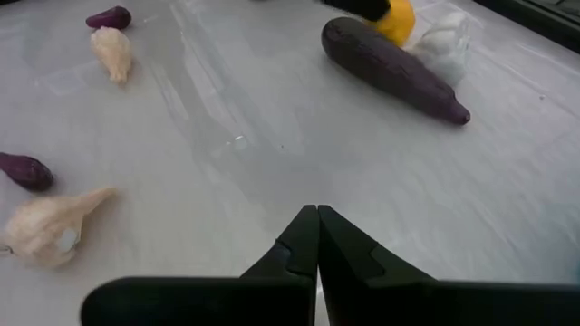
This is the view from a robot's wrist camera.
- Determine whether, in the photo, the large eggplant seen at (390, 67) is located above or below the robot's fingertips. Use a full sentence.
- In the photo, the large eggplant seen at (390, 67) is above the robot's fingertips.
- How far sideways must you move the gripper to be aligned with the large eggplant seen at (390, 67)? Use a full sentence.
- The side offset from the fingertips to the large eggplant seen at (390, 67) works out to 3.0 in right.
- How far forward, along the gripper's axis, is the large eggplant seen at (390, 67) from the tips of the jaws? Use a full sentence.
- The remaining forward travel before the fingers are even with the large eggplant seen at (390, 67) is 6.8 in.
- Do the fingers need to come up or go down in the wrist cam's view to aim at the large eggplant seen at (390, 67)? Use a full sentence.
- In this camera frame, the fingers aim at the large eggplant seen at (390, 67) once they move up.
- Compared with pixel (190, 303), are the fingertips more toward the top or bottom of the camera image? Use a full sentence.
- The fingertips are nearer the top of the camera image than pixel (190, 303).
